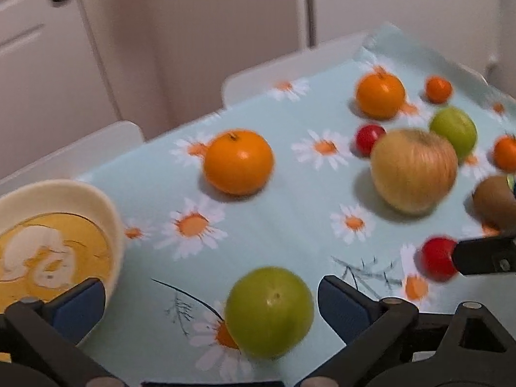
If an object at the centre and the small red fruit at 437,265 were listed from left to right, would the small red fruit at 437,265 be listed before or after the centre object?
after
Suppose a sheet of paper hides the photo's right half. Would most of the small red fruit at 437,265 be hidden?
yes
